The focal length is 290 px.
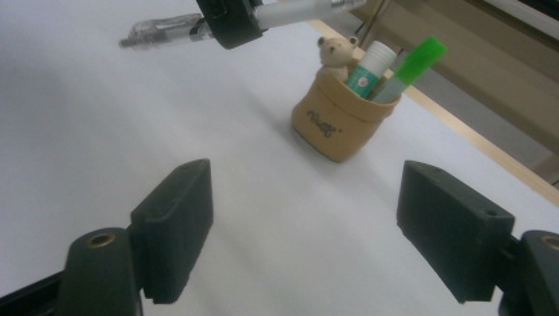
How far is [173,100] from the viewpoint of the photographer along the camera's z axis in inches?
11.05

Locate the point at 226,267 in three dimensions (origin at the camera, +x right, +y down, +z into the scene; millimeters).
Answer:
(-35, 73, 190)

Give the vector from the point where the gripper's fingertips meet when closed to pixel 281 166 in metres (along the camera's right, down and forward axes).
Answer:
(-0.007, 0.001, 0.153)

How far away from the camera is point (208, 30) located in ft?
0.55

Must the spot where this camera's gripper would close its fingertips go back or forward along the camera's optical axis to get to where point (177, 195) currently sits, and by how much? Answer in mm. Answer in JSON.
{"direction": "back", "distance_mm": 37}

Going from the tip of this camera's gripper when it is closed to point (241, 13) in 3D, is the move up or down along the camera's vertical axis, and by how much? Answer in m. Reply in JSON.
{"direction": "up", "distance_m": 0.078}

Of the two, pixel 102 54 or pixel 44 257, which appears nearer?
pixel 44 257

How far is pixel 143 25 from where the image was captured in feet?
0.57

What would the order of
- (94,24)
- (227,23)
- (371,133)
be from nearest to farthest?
(227,23)
(371,133)
(94,24)

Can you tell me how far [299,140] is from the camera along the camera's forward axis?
0.30 m

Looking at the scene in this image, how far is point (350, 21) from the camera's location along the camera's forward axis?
2391 mm

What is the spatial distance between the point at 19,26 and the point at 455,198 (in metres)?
0.39

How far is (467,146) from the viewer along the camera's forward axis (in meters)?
0.39

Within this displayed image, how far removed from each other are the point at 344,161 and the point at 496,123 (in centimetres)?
240.6

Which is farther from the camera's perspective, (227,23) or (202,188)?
(227,23)

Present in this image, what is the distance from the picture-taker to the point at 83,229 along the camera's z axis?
0.18 metres

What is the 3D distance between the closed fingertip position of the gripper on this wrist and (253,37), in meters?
0.08

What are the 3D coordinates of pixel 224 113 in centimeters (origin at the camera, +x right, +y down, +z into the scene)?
(-5.5, -4.4, 28.9)

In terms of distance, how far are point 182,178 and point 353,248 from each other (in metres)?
0.18

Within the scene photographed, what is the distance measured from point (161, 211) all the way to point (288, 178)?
194 millimetres

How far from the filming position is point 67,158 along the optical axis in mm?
208

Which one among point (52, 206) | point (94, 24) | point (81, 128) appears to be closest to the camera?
point (52, 206)

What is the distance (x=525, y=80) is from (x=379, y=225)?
150.3 cm

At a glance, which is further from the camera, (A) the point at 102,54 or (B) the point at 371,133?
(A) the point at 102,54

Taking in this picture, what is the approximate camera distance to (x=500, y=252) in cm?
6.6

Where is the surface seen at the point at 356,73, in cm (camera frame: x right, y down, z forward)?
(7.2, -7.8, 26.4)

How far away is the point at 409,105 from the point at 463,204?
0.39 metres
